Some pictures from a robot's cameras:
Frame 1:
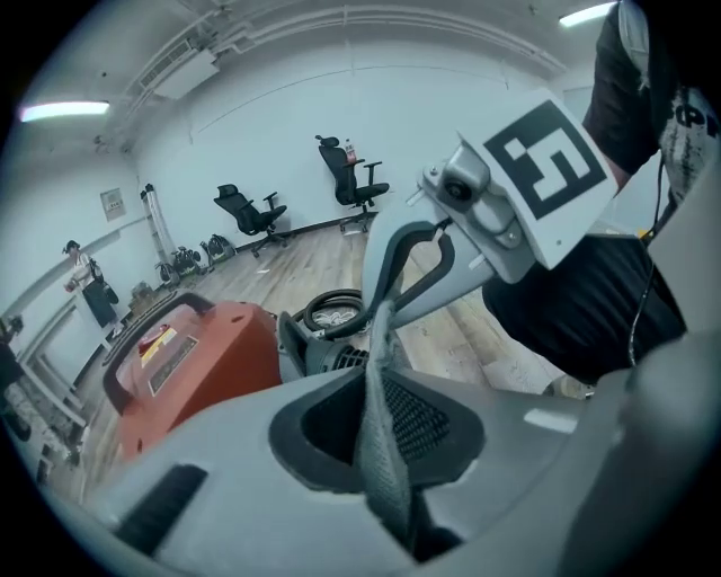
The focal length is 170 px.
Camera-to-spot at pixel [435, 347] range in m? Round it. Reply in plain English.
It's roughly 0.5 m from the lens.
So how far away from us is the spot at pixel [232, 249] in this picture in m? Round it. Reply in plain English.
Close to 2.5 m.
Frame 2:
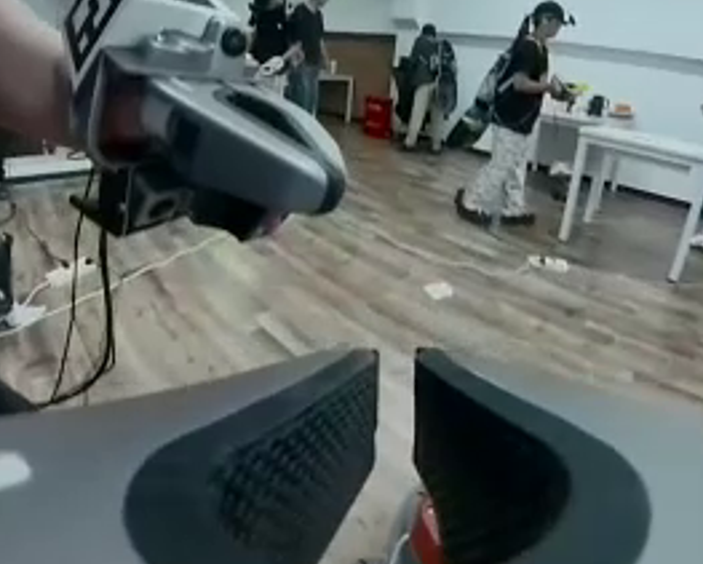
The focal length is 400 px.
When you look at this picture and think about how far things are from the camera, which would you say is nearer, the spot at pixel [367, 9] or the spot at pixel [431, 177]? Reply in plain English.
Pretty sure it's the spot at pixel [431, 177].
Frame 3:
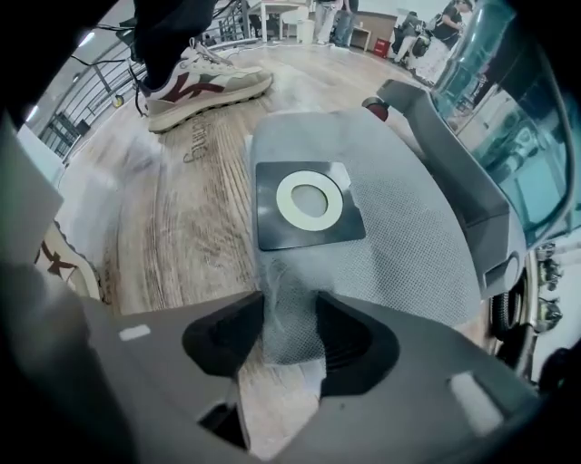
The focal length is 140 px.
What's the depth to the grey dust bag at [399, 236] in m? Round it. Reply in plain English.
It's roughly 0.1 m from the lens.
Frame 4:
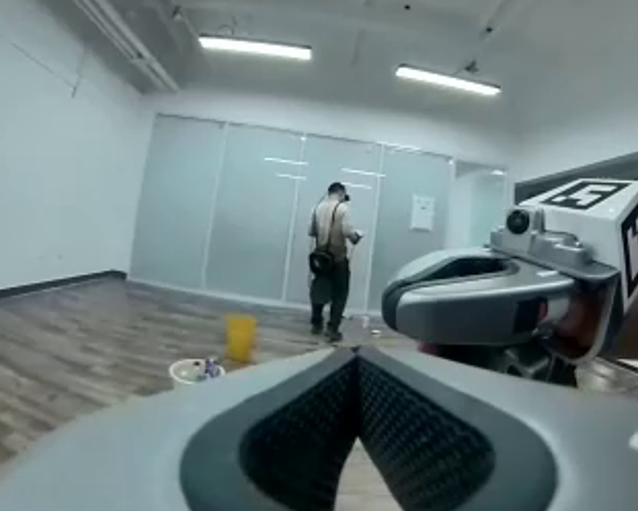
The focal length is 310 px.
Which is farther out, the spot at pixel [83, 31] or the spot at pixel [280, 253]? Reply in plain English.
Probably the spot at pixel [280, 253].
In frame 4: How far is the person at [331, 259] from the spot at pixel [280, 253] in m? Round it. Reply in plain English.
Around 1.2 m, point to point.
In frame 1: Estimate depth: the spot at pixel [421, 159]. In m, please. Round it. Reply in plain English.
Its depth is about 2.1 m.
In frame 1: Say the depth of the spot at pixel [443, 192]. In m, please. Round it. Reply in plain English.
Somewhere near 0.1 m.
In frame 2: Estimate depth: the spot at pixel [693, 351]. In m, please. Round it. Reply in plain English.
1.5 m from the camera.
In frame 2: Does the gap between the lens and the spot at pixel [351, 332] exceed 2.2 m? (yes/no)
No
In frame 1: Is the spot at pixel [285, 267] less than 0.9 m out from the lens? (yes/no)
No
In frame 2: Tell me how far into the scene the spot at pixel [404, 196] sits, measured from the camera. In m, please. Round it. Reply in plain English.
The depth is 2.7 m.
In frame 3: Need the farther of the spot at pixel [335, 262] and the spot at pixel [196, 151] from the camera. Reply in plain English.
The spot at pixel [196, 151] is more distant.
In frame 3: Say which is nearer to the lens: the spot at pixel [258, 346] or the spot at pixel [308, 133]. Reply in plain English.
Looks like the spot at pixel [258, 346].
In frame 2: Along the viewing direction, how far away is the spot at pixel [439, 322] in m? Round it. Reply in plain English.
The camera is 1.6 m from the spot at pixel [439, 322].
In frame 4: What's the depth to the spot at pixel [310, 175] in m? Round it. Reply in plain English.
Around 4.2 m.
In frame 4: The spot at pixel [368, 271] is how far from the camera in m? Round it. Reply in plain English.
About 4.4 m from the camera.
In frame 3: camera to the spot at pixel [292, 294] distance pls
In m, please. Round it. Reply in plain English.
About 0.1 m from the camera.
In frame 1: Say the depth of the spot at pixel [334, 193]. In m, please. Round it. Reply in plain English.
Its depth is about 2.3 m.
